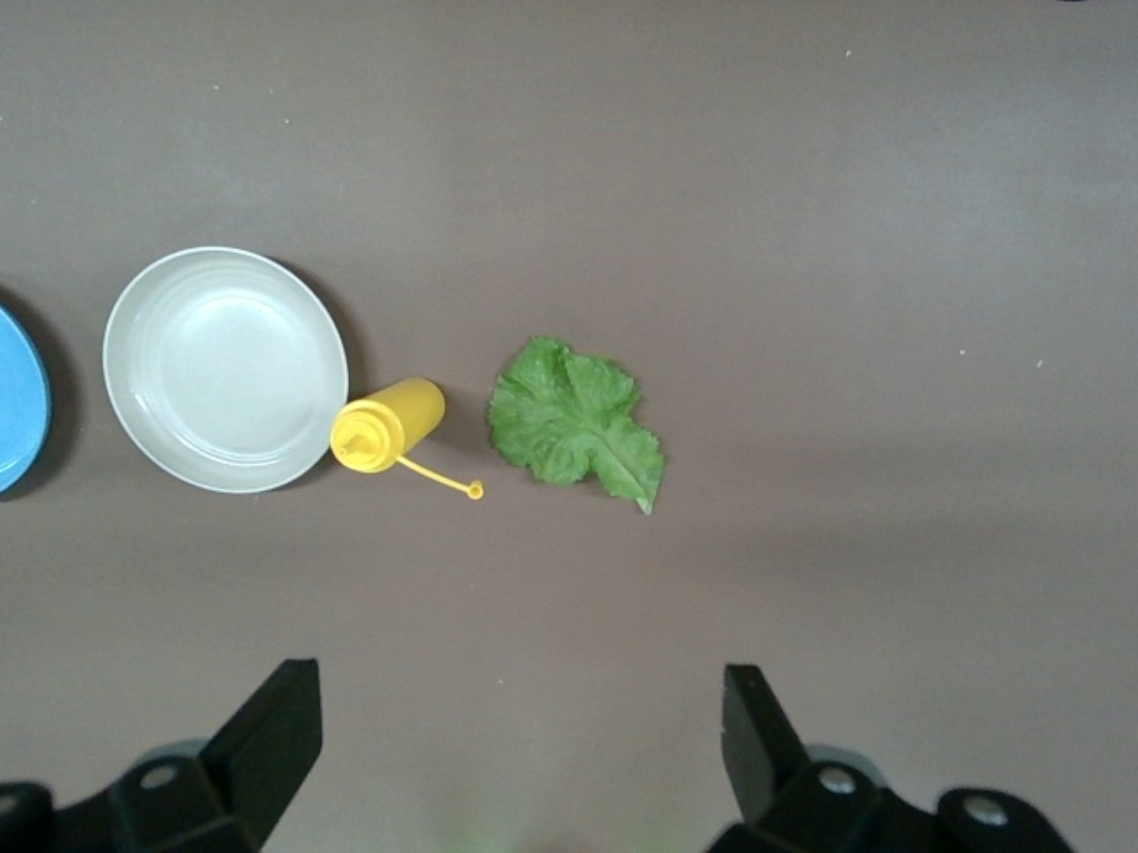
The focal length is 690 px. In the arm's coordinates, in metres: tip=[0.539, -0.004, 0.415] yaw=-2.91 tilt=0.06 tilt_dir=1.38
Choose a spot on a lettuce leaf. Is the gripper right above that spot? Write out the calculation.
Lettuce leaf: pixel (559, 416)
Spot straight below the gripper: (568, 416)
Error right in the picture ≈ -0.008 m
Error up in the picture ≈ -0.001 m
Picture right, in the arm's axes = (cos(yaw), sin(yaw)) = (cos(-2.91), sin(-2.91)) = (-0.973, -0.230)
Picture up, in the arm's axes = (-sin(yaw), cos(yaw)) = (0.230, -0.973)
Move = error right · picture right + error up · picture up = -0.008 · (-0.973, -0.230) + (-0.001) · (0.230, -0.973) = (0.008, 0.003) m
Target = tip + move = (0.539, -0.004) + (0.008, 0.003) = (0.547, -0.001) m
Distance to move = √(0.008² + 0.003²) = 0.009 m
Lined up (within 0.02 m)? 0.009 < 0.02, so yes
